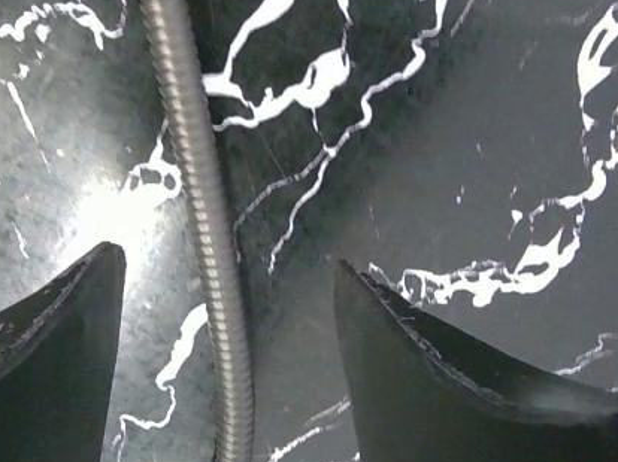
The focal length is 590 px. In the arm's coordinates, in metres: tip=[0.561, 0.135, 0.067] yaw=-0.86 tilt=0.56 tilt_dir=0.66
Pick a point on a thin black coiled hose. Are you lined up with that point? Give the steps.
Thin black coiled hose: pixel (161, 5)
Where the gripper would land: (220, 200)
Gap right in the image ≈ -0.016 m
Gap up in the image ≈ 0.061 m
Image right, in the arm's axes = (cos(yaw), sin(yaw)) = (cos(-0.86), sin(-0.86)) = (0.652, -0.758)
Image up, in the arm's axes = (-sin(yaw), cos(yaw)) = (0.758, 0.652)
Move = gap right · image right + gap up · image up = -0.016 · (0.652, -0.758) + 0.061 · (0.758, 0.652) = (0.036, 0.052) m
Goal = tip + move = (0.561, 0.135) + (0.036, 0.052) = (0.597, 0.187) m
Distance to move = √(0.036² + 0.052²) = 0.063 m
Lined up (within 0.02 m)? 0.063 ≥ 0.02, so no
